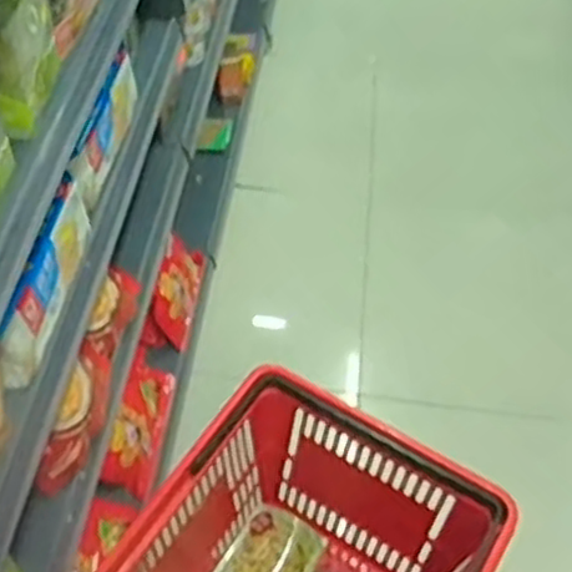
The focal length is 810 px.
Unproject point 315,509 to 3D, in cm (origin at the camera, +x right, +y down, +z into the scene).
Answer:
(3.4, 28.5, 104.4)

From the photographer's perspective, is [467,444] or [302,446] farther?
[467,444]

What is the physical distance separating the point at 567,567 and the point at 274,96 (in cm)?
157.8

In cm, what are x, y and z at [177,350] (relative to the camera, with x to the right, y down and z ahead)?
(-21.0, 12.4, 152.4)

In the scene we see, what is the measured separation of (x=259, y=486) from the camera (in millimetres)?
1029

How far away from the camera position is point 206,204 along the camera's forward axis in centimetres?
184.8

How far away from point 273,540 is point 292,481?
0.246 feet

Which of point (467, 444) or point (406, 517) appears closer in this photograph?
point (406, 517)

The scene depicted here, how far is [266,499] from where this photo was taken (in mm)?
1038

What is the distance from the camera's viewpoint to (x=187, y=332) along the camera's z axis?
1.566 m

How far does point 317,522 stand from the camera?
3.398ft

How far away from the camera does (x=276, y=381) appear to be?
0.914 m

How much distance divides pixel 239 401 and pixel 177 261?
71.1 cm

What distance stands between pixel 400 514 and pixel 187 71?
97.9 centimetres

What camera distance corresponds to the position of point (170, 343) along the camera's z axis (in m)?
1.512

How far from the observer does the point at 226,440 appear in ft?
3.029

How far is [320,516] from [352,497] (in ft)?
0.322

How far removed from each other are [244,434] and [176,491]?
0.411ft

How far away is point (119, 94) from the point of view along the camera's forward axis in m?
1.066

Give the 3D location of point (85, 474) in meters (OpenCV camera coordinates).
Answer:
(-0.276, 0.258, 1.078)
